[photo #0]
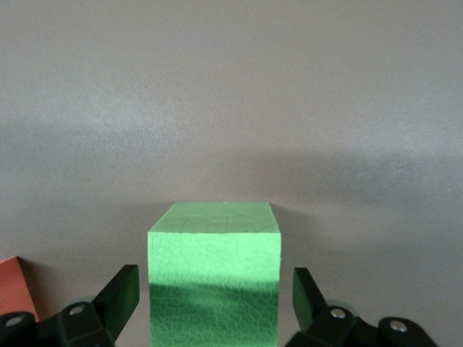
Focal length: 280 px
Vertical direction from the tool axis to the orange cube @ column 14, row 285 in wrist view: Down
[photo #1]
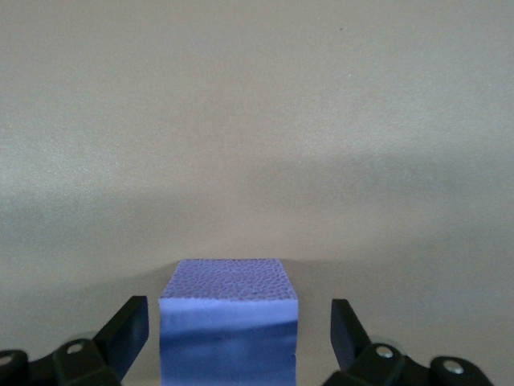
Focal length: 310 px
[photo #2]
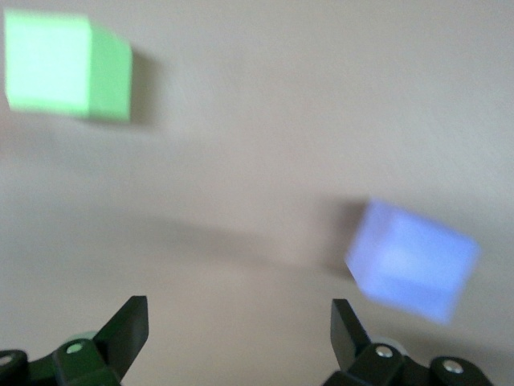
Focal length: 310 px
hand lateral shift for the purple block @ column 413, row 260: 0.114 m right
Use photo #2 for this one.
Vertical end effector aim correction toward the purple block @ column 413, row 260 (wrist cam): Up
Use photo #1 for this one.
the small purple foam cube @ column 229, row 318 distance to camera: 0.127 m
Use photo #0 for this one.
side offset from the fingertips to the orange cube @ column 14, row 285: 0.136 m left
